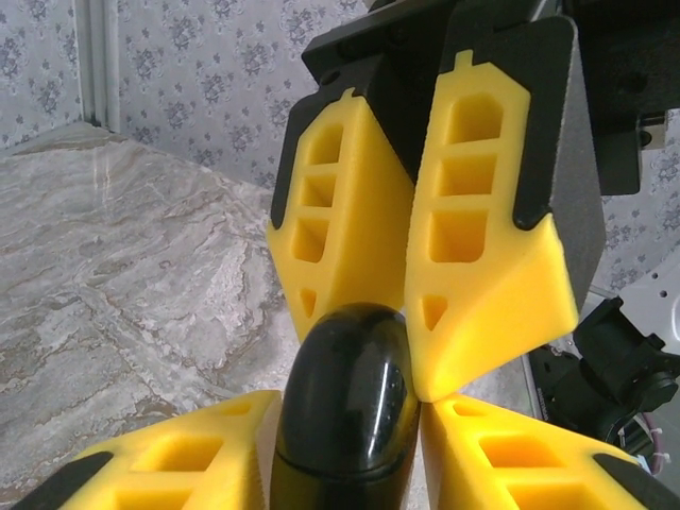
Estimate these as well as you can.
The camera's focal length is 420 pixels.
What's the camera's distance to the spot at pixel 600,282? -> 73.6 centimetres.
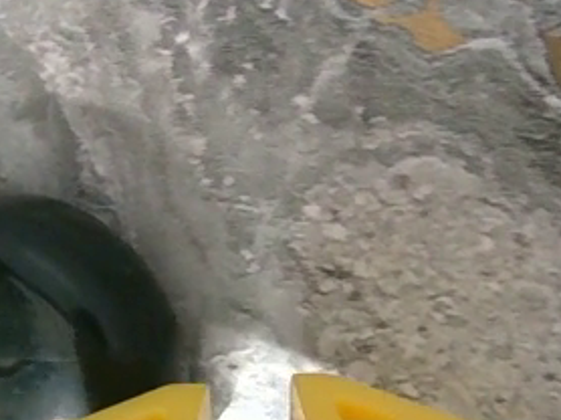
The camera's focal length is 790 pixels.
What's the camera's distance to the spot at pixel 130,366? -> 9.7 centimetres.
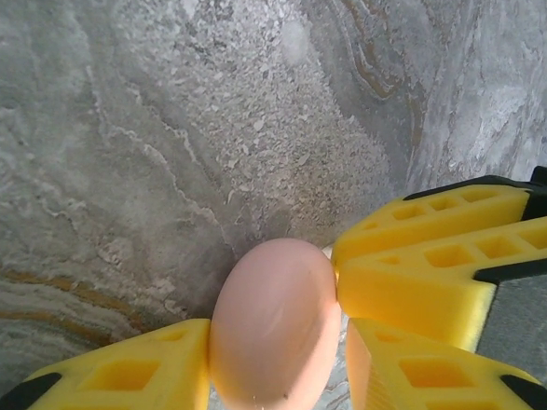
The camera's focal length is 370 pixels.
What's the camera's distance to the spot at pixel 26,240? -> 6.6 centimetres.
